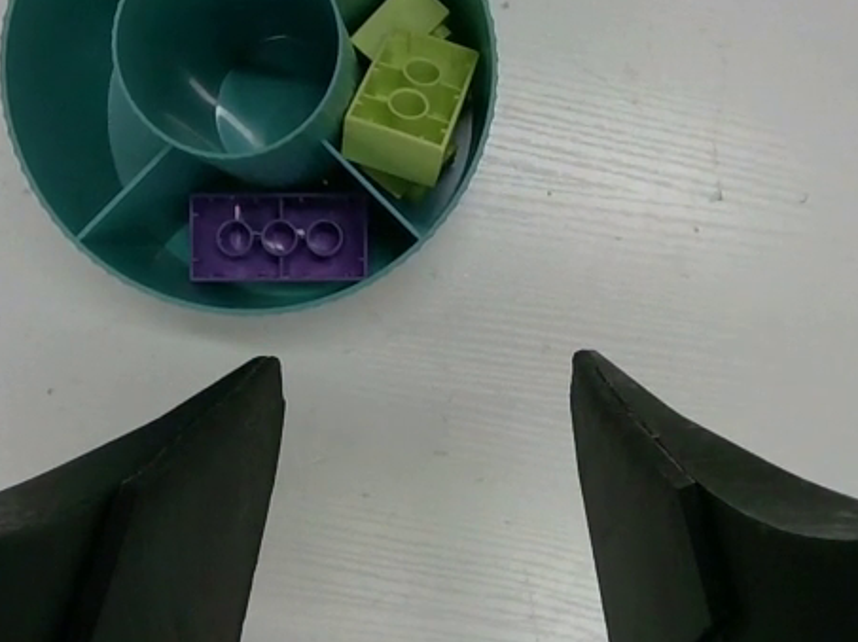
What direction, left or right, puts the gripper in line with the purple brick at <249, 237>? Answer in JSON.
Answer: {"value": "left"}
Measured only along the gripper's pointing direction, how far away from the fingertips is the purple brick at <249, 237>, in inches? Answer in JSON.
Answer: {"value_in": 3.9}
